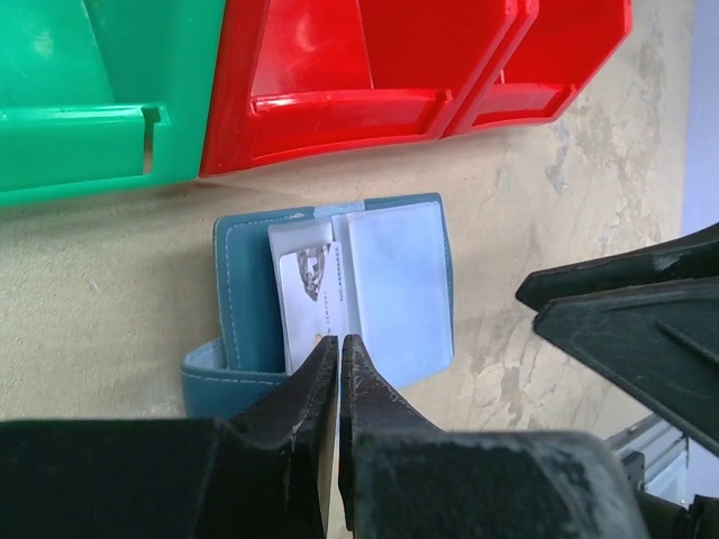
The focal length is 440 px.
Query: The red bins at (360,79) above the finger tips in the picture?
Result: yes
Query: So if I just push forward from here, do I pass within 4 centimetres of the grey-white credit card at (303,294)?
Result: yes
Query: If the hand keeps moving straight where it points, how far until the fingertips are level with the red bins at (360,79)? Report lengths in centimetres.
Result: 13.3
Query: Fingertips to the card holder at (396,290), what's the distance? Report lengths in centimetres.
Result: 7.9
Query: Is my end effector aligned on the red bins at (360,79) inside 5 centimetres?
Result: yes
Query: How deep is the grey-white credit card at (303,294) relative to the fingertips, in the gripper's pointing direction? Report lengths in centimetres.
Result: 3.4
